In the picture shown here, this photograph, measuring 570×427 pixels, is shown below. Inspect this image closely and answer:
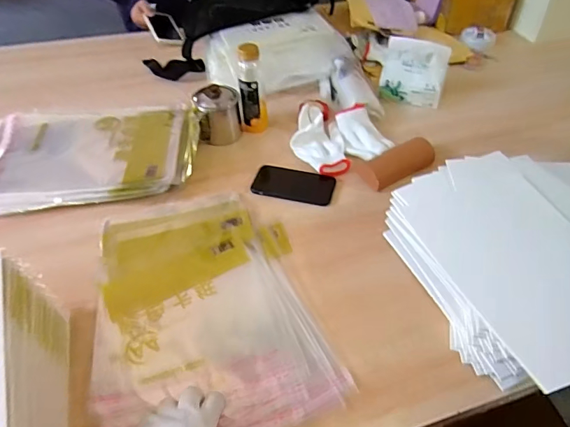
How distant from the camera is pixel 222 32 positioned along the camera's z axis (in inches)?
39.38

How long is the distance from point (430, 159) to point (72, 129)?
69.5cm

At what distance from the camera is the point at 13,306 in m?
0.484

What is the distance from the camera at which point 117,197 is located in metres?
0.773

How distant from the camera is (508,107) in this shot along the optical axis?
0.890m

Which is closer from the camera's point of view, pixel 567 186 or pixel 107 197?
pixel 567 186

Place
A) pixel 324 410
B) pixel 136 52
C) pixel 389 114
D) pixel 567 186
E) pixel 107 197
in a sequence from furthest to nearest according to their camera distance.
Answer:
pixel 136 52
pixel 389 114
pixel 107 197
pixel 567 186
pixel 324 410

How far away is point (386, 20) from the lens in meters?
1.090

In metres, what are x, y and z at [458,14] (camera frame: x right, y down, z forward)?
(0.465, -0.532, 1.089)

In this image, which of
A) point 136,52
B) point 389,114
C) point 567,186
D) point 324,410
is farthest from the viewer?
point 136,52

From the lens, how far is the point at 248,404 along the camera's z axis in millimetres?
519

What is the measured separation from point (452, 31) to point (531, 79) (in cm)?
27.7

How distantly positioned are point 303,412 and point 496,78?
884 millimetres

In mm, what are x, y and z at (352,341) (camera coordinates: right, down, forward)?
(94, 175, 565)

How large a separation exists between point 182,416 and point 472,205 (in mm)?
474

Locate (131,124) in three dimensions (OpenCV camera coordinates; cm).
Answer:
(-30.3, -17.8, 87.4)

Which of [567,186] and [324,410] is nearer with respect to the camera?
[324,410]

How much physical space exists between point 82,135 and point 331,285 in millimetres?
568

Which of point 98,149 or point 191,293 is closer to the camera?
point 191,293

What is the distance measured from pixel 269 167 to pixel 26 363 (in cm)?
48.0

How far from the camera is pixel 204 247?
2.286 ft

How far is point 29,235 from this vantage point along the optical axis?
74.9 cm

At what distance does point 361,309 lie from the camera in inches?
23.37
